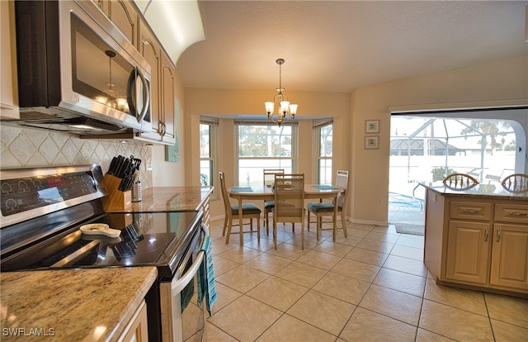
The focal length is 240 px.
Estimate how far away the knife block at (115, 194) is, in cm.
154.2
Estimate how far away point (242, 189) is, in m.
3.572
